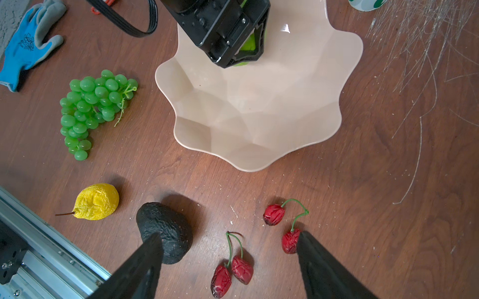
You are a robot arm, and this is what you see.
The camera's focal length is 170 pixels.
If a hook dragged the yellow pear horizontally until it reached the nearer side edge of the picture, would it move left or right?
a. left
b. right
a.
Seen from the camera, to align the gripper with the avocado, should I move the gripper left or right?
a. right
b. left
b.
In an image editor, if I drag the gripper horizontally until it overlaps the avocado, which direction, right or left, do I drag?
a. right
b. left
b.
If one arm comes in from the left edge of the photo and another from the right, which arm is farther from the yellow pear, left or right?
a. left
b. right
b.
